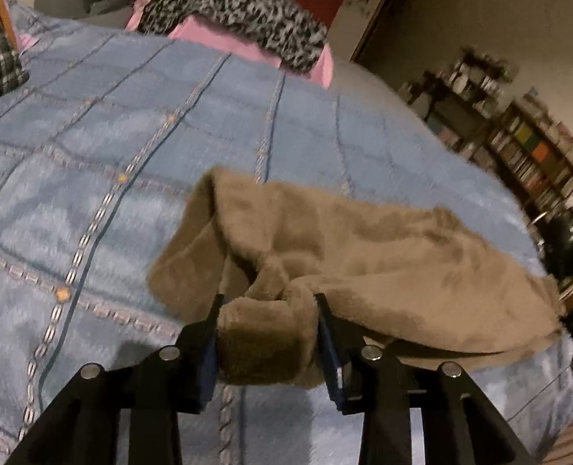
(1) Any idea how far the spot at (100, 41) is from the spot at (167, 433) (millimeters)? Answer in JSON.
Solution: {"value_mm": 643}
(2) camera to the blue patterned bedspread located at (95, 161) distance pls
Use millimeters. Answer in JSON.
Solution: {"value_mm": 221}
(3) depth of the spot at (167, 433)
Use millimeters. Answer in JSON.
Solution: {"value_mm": 46}
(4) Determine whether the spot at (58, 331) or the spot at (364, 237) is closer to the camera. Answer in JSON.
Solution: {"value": "spot at (58, 331)"}
